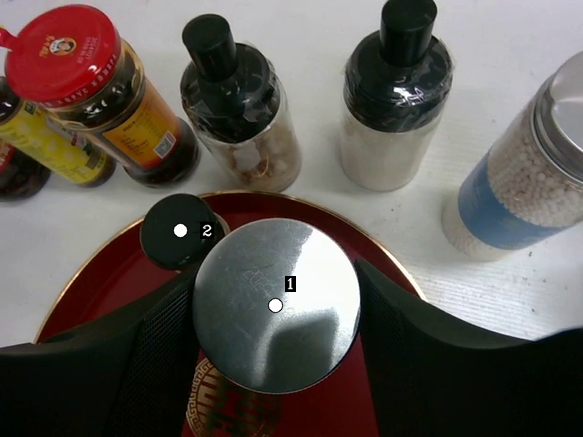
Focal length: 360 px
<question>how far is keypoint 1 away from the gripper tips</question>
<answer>0.039 m</answer>
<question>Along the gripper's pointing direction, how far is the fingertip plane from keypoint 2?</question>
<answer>0.032 m</answer>
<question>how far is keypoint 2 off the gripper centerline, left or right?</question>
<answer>left 0.052 m</answer>
